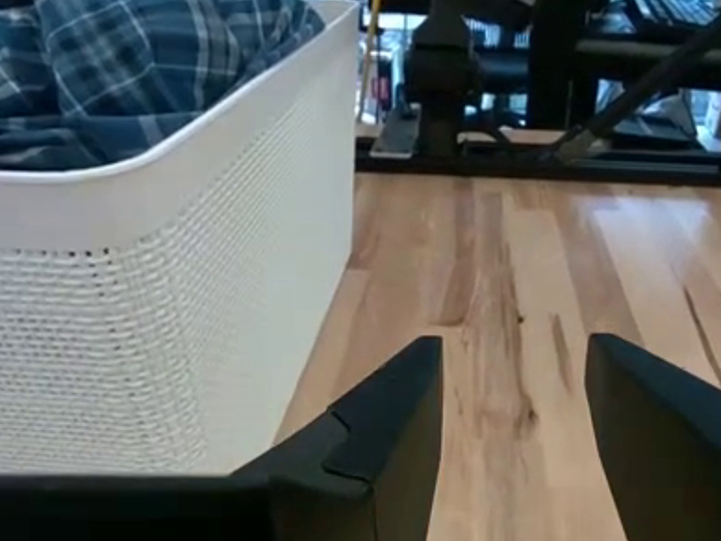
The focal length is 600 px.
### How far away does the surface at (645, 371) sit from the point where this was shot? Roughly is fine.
In camera coordinates, the surface at (645, 371) has a depth of 8 centimetres.

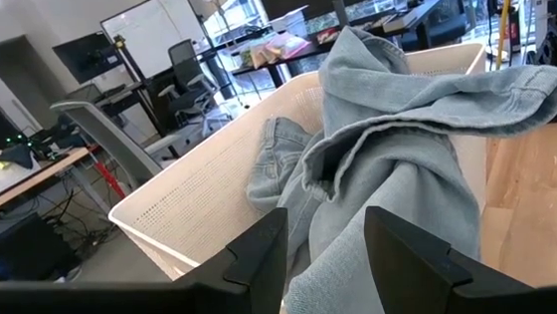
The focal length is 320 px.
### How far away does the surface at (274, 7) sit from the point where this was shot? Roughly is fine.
In camera coordinates, the surface at (274, 7) has a depth of 340 centimetres.

